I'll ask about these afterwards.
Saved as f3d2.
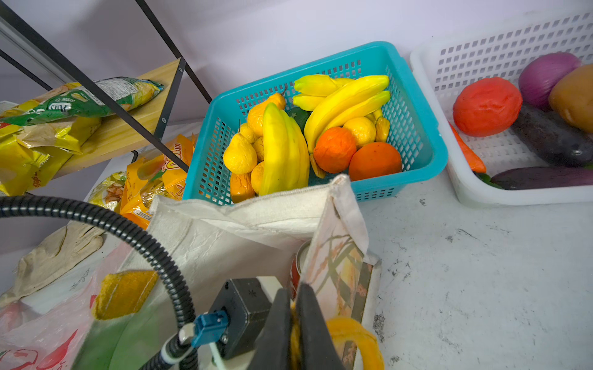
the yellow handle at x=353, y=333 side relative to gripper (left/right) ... right
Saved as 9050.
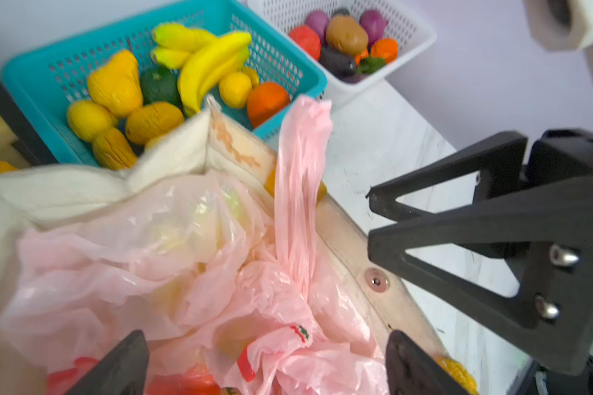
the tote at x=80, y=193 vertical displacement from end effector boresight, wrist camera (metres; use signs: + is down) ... -0.02
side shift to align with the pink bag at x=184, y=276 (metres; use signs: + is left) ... 0.05
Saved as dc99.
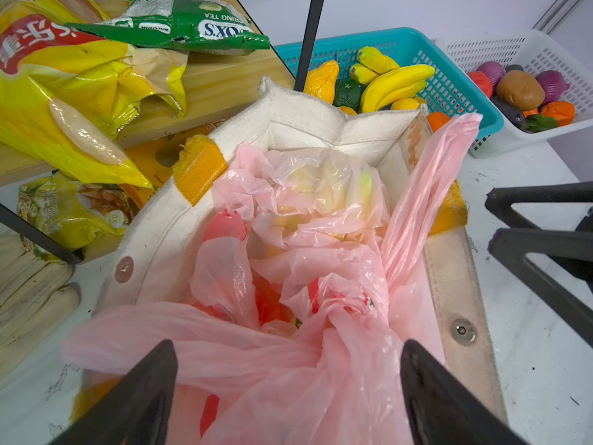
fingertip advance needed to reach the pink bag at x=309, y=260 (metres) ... 0.09
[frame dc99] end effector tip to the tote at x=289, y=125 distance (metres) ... 0.16
